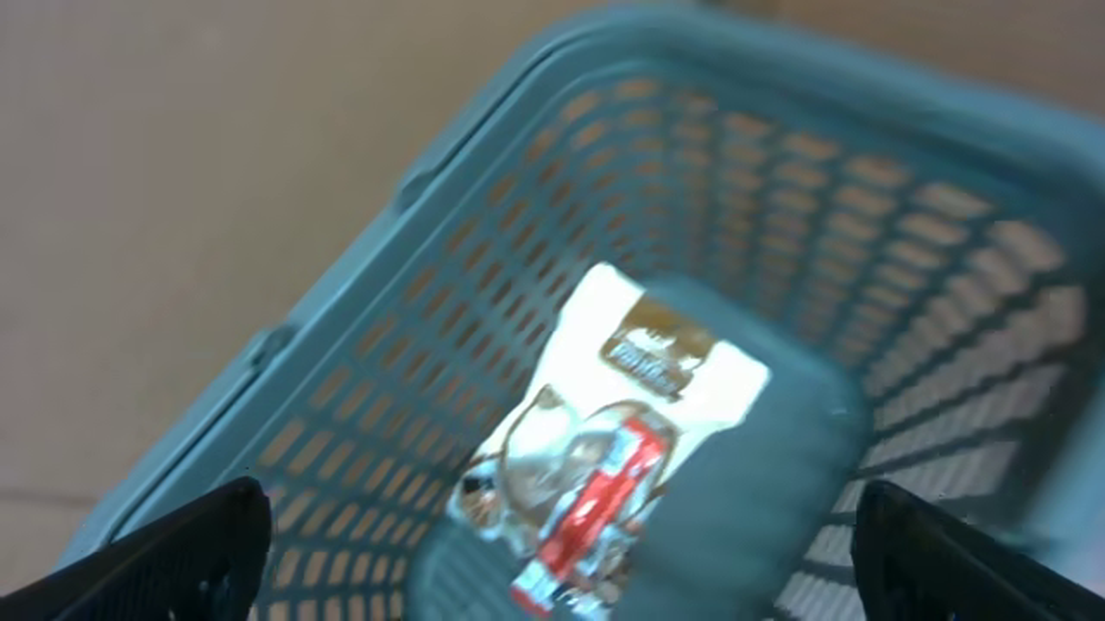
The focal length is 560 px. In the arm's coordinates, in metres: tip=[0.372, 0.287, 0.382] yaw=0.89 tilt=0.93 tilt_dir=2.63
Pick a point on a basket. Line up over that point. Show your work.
Basket: pixel (838, 199)
Where the gripper would land: (659, 570)
Offset right in the image: about 0.117 m
Offset up in the image: about 0.175 m
Image right, in the arm's axes = (cos(yaw), sin(yaw)) = (cos(0.89), sin(0.89)) = (0.629, 0.777)
Image up, in the arm's axes = (-sin(yaw), cos(yaw)) = (-0.777, 0.629)
Move = offset right * image right + offset up * image up = 0.117 * (0.629, 0.777) + 0.175 * (-0.777, 0.629) = (-0.062, 0.201) m
New position = tip + move = (0.372, 0.287) + (-0.062, 0.201) = (0.310, 0.488) m
Distance to move = sqrt((-0.062)^2 + 0.201^2) = 0.210 m
Lined up before moving (within 0.02 m)? 0.210 >= 0.02, so no
